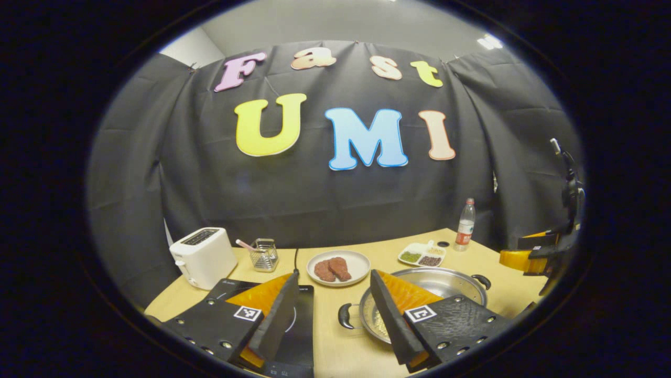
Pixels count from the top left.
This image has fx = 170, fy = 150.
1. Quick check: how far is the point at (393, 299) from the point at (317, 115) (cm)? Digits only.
75.9
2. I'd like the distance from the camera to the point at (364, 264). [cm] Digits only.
53.6
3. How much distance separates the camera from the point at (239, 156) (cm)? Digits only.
64.9
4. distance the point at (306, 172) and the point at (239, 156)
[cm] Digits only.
32.5
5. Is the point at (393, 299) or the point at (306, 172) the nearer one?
point at (393, 299)
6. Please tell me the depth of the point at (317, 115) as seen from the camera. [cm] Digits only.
66.9
